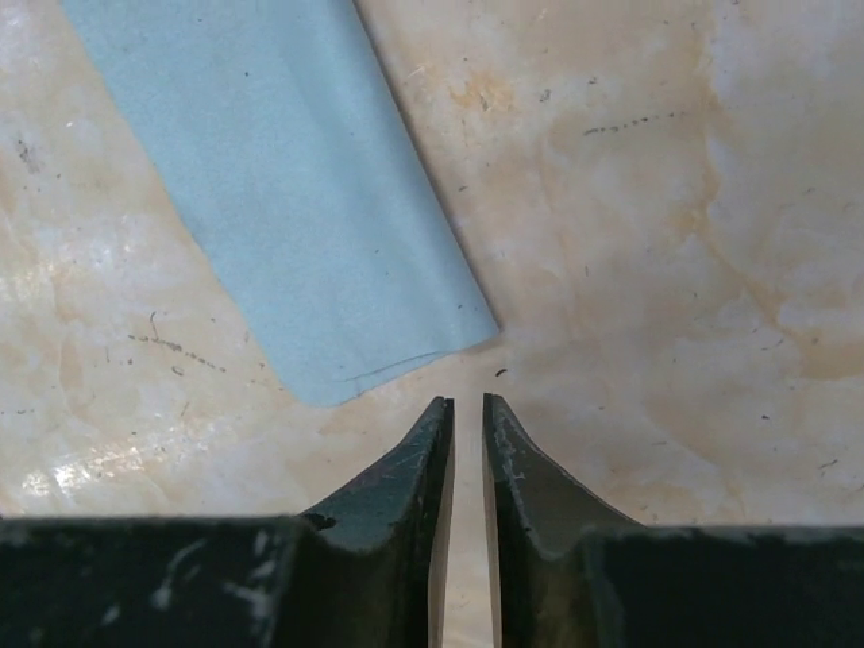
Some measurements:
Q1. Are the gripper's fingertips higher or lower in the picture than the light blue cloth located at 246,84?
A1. Lower.

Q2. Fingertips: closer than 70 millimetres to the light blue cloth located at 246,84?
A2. No.

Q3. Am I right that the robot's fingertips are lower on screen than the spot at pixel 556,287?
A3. Yes.

